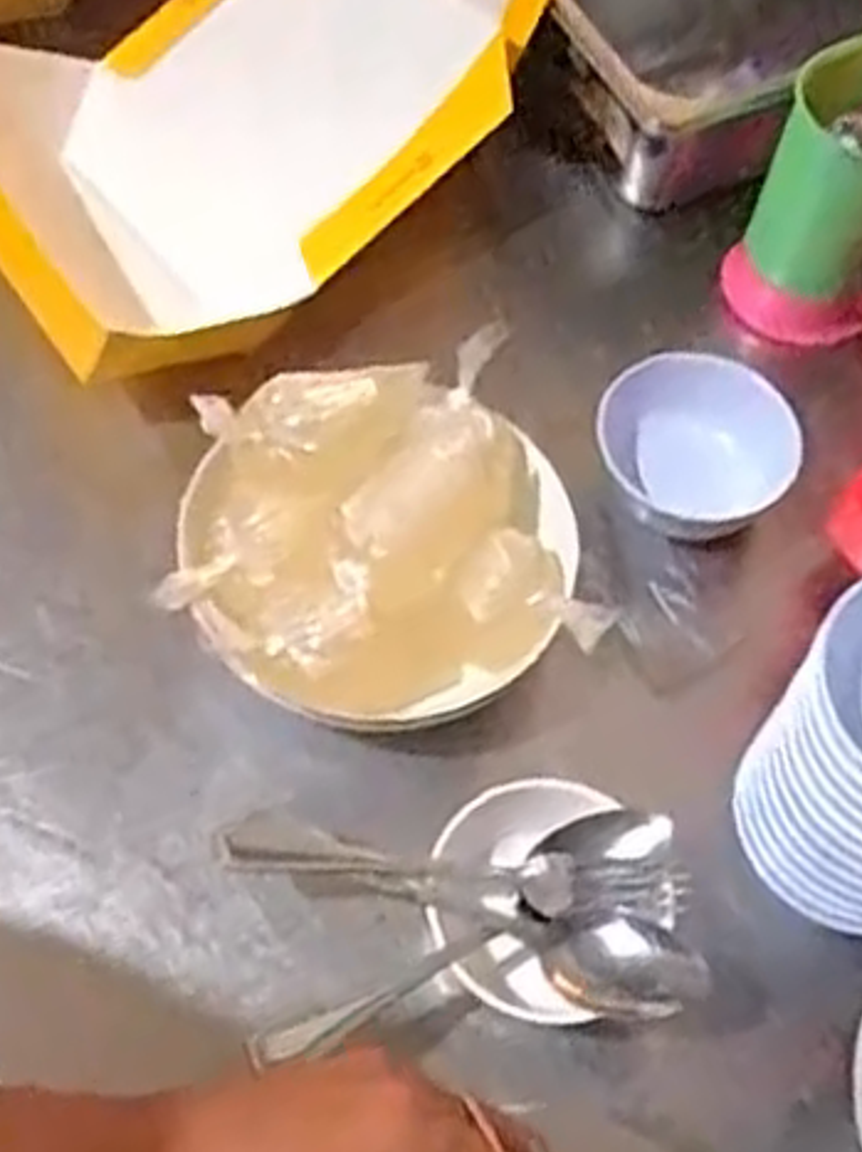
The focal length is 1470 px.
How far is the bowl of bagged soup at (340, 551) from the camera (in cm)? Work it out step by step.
Edge pixels: (153, 595), (574, 595)
Real size ≈ 18.3 cm
Apparent size = 574 − 153 = 421 px
Depth = focal length × real size / apparent size = 1470 × 18.3 / 421 = 63.9 cm
